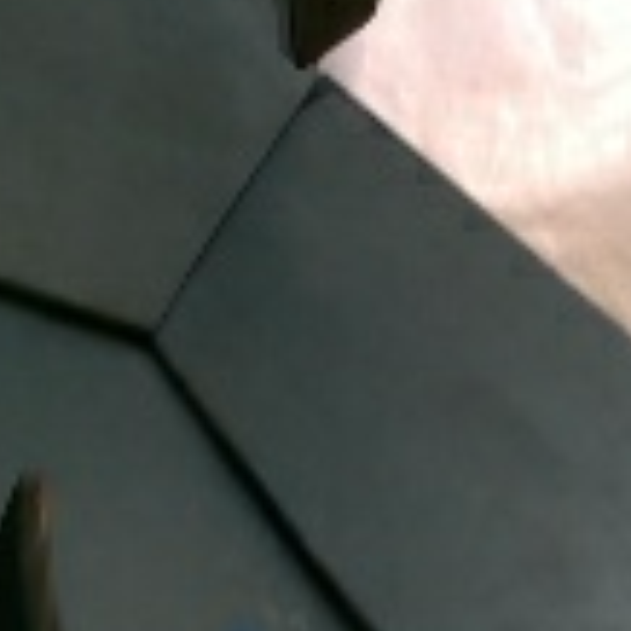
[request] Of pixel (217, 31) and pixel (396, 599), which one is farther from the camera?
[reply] pixel (217, 31)
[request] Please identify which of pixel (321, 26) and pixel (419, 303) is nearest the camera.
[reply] pixel (321, 26)
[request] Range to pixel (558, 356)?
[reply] 18.5 inches
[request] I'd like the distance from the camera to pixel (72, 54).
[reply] 19.5 inches
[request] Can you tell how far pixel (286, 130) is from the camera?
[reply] 24.2 inches
